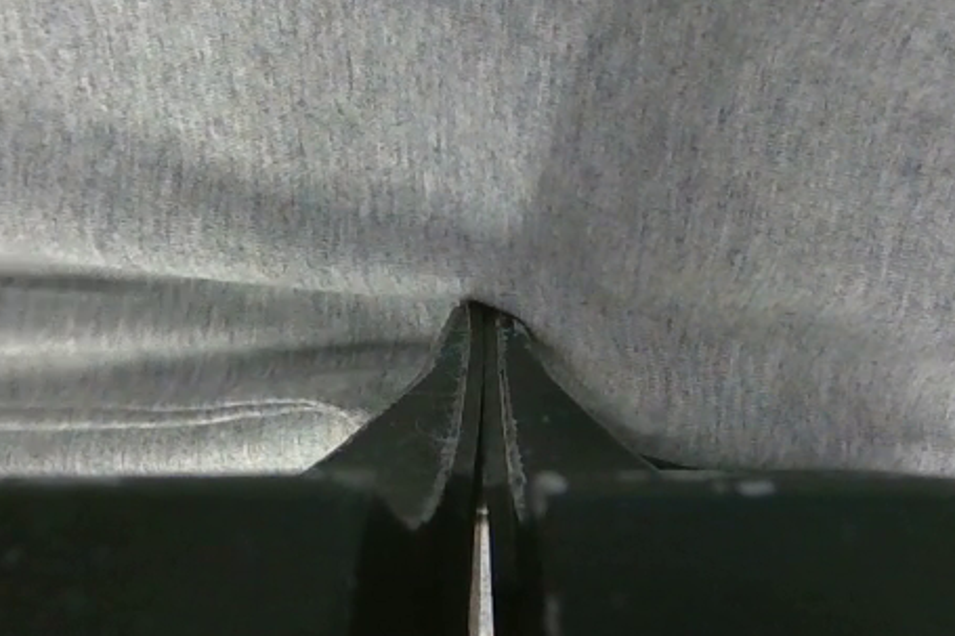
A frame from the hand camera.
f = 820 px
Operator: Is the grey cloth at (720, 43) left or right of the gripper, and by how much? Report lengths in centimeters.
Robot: It comes to 3.6 cm to the right.
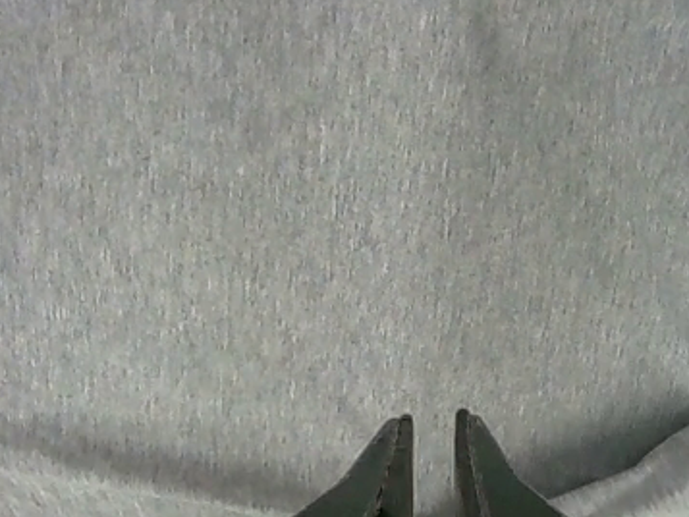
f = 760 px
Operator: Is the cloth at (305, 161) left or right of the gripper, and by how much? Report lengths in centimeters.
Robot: It comes to 4.3 cm to the left.
